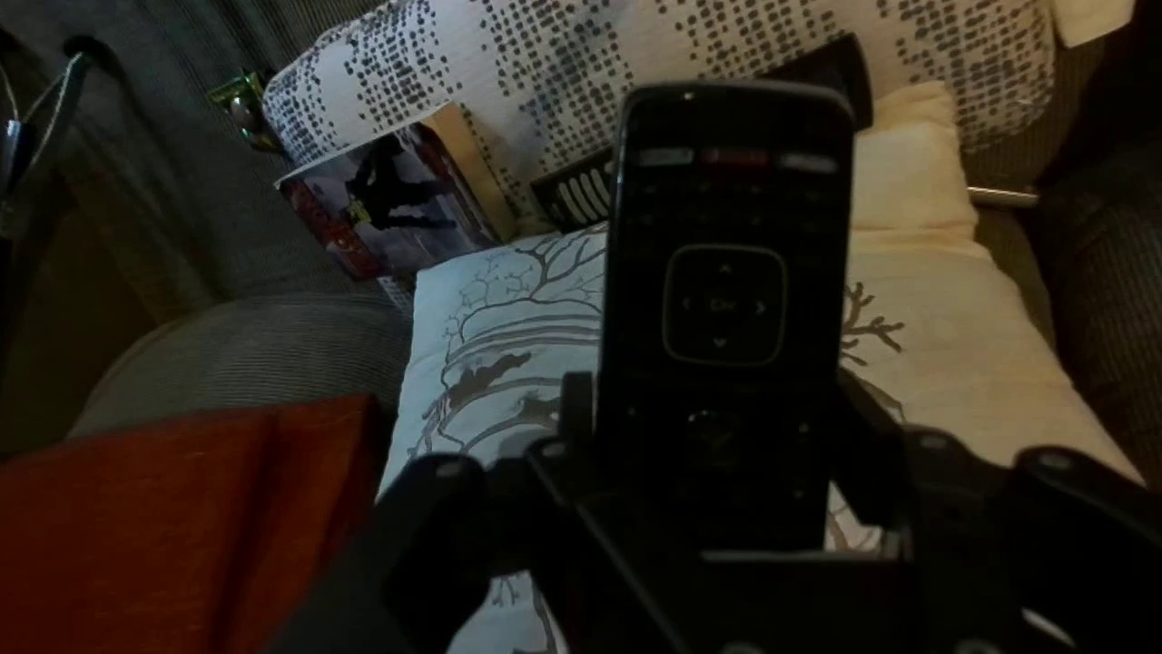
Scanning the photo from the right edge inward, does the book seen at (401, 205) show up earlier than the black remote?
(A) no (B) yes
A
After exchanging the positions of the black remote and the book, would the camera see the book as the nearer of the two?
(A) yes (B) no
A
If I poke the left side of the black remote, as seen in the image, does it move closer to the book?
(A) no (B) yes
A
